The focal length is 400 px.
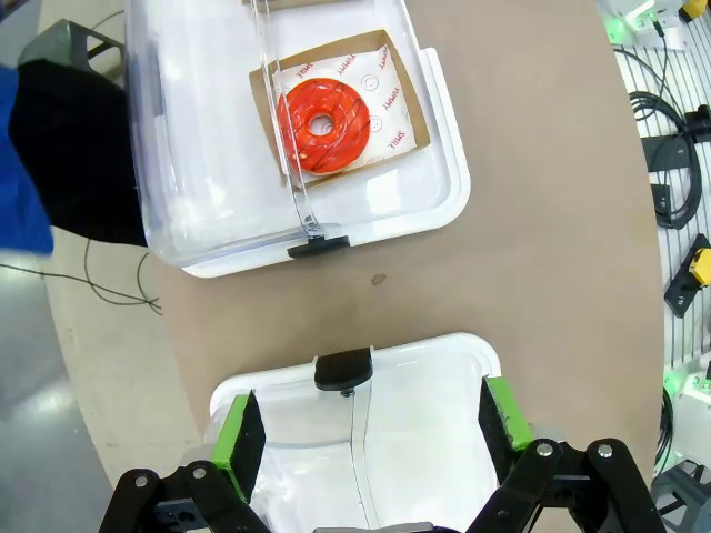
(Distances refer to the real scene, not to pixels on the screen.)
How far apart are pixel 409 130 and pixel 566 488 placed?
0.351 meters

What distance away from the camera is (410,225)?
371mm

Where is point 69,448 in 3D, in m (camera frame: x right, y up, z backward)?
(-1.342, -0.832, -1.421)

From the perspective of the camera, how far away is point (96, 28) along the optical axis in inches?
44.33

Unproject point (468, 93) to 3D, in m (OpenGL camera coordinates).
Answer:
(0.120, 0.188, -0.386)

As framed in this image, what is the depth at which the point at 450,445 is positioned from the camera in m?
0.413

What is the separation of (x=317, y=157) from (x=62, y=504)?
230.3cm

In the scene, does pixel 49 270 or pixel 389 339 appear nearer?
pixel 389 339

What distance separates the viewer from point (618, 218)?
0.397 m

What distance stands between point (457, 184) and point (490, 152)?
0.064 meters

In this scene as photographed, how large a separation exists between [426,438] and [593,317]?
0.237 meters

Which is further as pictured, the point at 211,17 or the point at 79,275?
the point at 79,275

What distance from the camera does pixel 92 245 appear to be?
1.308 metres

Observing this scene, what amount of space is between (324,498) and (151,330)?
1152 millimetres

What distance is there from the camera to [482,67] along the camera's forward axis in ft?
1.255

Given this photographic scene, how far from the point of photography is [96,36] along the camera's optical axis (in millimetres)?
941

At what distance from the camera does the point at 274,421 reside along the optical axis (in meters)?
0.415

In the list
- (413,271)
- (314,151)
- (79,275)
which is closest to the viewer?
(314,151)

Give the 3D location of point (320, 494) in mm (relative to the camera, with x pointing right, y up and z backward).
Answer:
(-40, -263, -424)

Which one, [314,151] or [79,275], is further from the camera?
[79,275]

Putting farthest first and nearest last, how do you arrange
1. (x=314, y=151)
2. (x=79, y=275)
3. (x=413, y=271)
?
(x=79, y=275)
(x=413, y=271)
(x=314, y=151)

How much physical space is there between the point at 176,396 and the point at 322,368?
1225 mm

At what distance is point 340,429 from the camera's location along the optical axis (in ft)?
1.352
